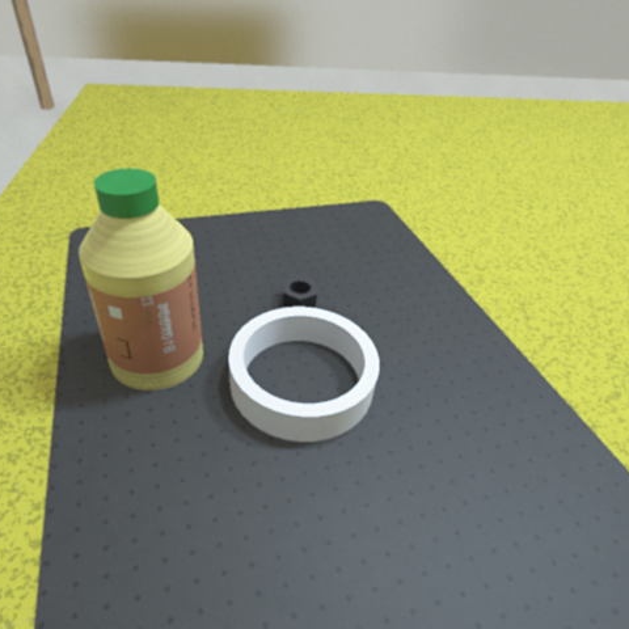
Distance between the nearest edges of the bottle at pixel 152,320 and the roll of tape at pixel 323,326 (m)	0.022 meters
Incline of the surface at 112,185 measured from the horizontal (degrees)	0 degrees
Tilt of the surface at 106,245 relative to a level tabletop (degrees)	55 degrees
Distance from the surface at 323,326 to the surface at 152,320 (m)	0.117 meters
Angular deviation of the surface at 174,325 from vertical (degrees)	0 degrees
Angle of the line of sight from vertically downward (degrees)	49 degrees
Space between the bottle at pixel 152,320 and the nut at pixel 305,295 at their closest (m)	0.071 meters
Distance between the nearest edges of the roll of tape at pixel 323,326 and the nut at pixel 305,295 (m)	0.022 meters
